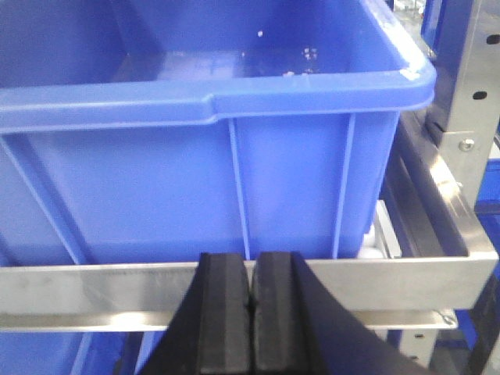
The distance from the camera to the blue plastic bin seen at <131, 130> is 22.7 cm.
